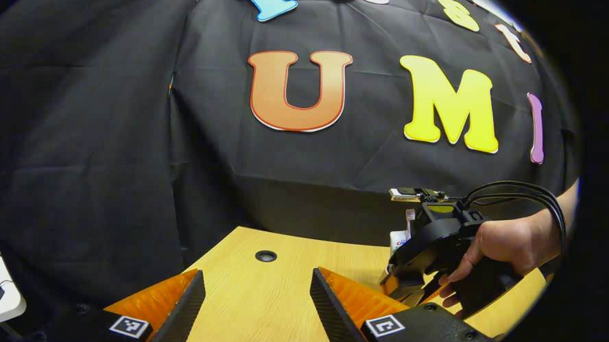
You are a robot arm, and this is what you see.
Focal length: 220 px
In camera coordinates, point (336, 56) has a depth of 58.2 cm.
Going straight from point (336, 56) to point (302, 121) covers 27.0 cm.
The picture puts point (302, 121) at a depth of 58.7 cm.
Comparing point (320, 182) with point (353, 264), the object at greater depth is point (320, 182).
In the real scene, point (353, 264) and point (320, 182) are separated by 25.9 cm, point to point.
